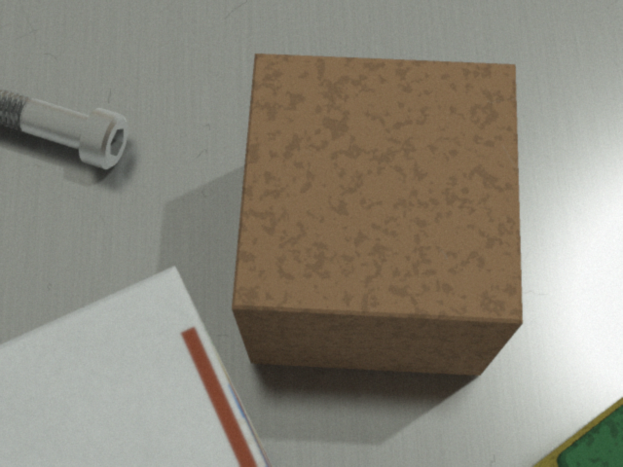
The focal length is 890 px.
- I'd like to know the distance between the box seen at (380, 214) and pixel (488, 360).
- About 59 mm.
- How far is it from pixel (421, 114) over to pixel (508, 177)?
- About 28 mm.
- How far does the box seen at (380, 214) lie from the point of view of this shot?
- About 221 mm.
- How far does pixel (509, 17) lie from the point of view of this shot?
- About 315 mm.
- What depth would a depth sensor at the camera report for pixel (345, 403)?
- About 267 mm.
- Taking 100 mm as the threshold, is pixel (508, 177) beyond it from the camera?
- Yes.
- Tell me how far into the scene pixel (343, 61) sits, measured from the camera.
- About 237 mm.
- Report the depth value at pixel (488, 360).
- About 249 mm.
